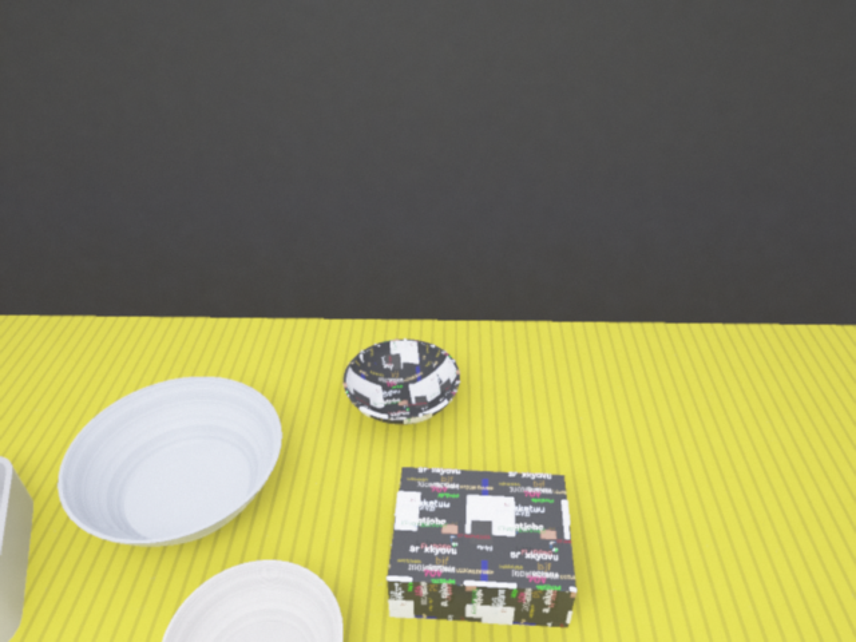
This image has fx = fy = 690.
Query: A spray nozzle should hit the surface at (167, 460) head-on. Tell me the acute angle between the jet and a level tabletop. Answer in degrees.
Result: 89 degrees
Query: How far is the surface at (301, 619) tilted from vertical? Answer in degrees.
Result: 40 degrees
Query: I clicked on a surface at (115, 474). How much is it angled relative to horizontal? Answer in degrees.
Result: 54 degrees
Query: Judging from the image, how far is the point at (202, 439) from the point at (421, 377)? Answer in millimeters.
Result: 213 mm
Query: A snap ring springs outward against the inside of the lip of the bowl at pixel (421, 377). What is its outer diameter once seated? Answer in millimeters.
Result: 103 mm
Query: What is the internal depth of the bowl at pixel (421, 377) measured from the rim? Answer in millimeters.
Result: 32 mm
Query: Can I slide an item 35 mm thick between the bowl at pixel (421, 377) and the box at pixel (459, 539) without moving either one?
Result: yep
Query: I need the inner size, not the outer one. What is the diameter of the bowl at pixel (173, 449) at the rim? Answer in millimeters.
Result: 165 mm
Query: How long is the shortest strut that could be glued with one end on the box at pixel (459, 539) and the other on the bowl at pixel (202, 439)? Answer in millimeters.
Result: 98 mm
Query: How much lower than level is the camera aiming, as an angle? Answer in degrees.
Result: 38 degrees
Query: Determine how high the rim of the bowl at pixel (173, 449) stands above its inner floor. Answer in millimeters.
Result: 49 mm
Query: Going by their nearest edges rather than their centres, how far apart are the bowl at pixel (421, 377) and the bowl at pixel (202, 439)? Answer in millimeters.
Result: 71 mm
